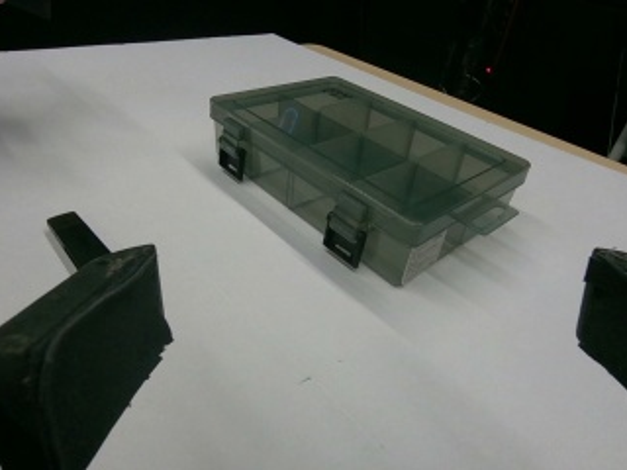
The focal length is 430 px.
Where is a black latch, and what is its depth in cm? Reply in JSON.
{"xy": [345, 234], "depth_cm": 23.8}
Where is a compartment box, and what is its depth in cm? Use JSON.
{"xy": [400, 185], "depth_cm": 27.6}
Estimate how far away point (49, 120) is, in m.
0.355
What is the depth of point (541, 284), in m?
0.259
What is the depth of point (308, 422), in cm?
17.2
